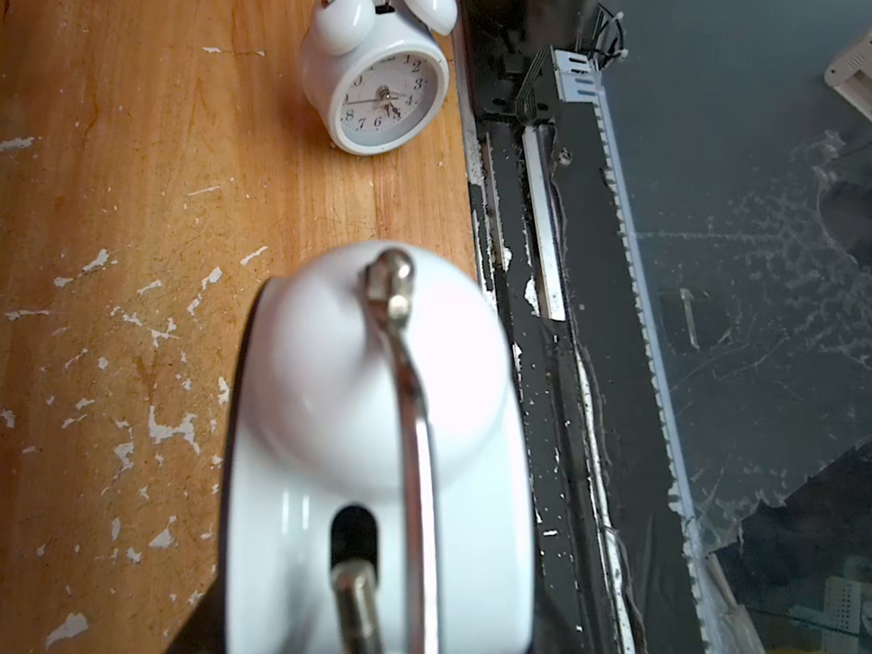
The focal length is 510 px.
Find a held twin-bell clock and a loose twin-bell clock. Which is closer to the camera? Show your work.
Held twin-bell clock: pixel (376, 498), depth ≈ 6.4 cm
Loose twin-bell clock: pixel (376, 73), depth ≈ 29.6 cm
Compare the depths: 6.4 < 29.6
Closer to the camera: held twin-bell clock
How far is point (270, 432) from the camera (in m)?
0.066
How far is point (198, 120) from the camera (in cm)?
33.4
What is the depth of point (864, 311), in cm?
39.8
